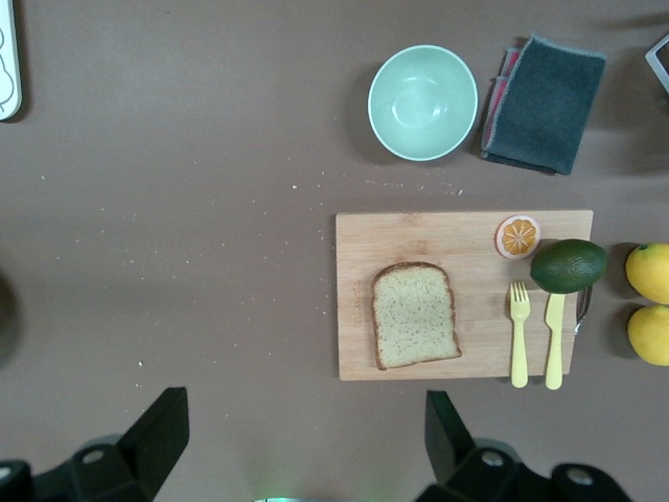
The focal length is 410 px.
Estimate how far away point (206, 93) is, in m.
0.485
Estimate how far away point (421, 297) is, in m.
0.523
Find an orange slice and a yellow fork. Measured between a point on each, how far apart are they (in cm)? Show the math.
Orange slice: at (518, 232), depth ≈ 51.5 cm
Yellow fork: at (518, 297), depth ≈ 53.4 cm
Gap in the image plane ≈ 8.5 cm
Depth gap = 53.4 - 51.5 = 1.9 cm
Straight-line distance = √(gap in the image plane² + depth gap²) = √(8.5² + 1.9²) = 8.7 cm
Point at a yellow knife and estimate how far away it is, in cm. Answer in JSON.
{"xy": [556, 300], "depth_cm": 54.0}
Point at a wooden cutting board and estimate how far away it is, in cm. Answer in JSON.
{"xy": [456, 241], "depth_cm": 52.2}
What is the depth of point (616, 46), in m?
0.473
